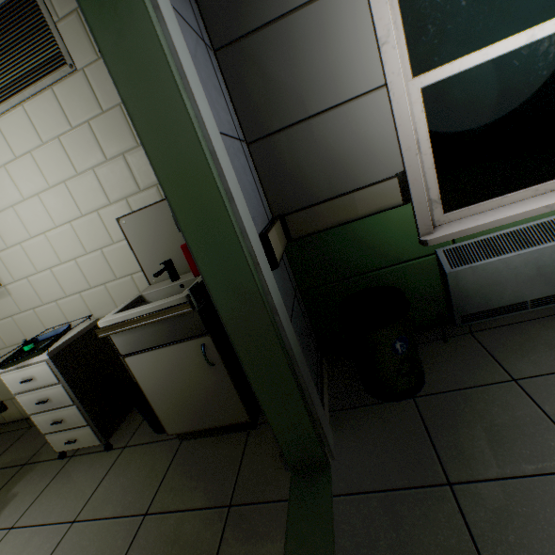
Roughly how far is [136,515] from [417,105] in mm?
2737

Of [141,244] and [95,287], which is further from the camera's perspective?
[95,287]

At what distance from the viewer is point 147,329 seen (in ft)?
5.44

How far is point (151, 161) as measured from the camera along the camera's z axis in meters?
1.05

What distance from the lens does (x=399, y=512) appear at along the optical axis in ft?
3.92

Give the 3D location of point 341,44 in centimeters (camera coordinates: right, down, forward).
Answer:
(33, -122, 161)

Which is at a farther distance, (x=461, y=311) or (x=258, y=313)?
(x=461, y=311)

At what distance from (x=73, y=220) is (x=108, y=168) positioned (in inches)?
19.2

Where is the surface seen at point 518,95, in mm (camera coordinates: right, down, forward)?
(1310, -989, 1700)

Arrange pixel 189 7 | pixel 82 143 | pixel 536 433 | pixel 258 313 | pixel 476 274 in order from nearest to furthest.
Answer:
pixel 258 313
pixel 536 433
pixel 189 7
pixel 476 274
pixel 82 143

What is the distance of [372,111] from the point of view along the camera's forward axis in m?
1.69

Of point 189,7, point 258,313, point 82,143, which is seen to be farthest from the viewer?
point 82,143

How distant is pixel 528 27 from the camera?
164 cm

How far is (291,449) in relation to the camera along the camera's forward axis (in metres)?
1.43

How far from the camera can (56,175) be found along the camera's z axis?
6.65ft

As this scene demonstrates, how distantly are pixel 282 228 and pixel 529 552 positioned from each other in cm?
171

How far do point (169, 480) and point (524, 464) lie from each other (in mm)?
1747

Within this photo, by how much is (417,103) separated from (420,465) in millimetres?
1870

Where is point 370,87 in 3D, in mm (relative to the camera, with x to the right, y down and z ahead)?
(495, -1025, 1658)

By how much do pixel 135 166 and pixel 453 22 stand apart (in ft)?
6.54

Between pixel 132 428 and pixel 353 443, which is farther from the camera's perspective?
pixel 132 428

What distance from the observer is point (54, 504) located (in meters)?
1.84

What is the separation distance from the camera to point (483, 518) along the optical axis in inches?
43.0
